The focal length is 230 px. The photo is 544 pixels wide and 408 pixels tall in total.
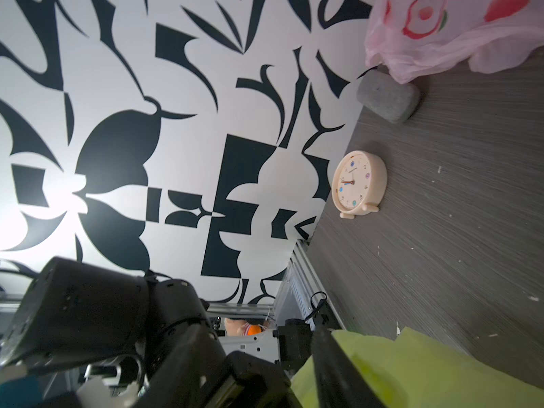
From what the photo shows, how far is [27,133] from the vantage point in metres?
0.45

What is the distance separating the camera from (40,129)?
17.97 inches

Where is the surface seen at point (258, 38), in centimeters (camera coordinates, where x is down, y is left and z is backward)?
(-33.0, 2.9, -49.2)

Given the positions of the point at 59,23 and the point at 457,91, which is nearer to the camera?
the point at 457,91

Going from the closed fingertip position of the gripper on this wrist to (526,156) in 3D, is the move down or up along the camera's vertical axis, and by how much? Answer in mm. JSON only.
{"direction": "up", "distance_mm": 99}

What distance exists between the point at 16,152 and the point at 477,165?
81.8cm

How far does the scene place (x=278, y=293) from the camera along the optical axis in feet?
2.67

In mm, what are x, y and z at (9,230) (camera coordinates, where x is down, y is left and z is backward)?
(59, 626, -519)

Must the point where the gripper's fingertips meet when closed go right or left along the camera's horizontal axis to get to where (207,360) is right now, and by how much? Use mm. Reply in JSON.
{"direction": "left", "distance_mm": 19}

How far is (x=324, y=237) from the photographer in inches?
24.08

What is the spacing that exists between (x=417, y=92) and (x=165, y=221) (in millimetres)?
608

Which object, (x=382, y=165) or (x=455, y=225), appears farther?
(x=382, y=165)

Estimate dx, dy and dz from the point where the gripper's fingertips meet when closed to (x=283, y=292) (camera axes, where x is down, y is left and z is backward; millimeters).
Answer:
(230, -39, -680)

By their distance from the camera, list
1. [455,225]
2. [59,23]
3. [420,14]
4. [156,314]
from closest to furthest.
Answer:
1. [156,314]
2. [455,225]
3. [420,14]
4. [59,23]

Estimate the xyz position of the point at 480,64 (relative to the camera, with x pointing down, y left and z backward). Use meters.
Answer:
(-0.163, -0.260, -0.297)

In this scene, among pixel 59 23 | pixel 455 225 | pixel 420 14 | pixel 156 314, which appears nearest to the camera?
pixel 156 314

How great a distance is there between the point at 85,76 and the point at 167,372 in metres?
0.58

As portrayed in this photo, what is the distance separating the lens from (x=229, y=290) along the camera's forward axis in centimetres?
76.3

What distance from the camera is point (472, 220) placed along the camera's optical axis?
300 millimetres

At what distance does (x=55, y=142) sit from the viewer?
0.47 meters

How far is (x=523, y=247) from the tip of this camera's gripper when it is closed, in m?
0.31

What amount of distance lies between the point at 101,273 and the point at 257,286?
0.67 meters

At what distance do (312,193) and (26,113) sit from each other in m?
0.67

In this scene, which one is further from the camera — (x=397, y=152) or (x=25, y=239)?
(x=25, y=239)

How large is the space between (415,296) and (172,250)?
1.919ft

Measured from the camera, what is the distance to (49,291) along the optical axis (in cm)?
12.9

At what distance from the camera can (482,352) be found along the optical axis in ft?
0.89
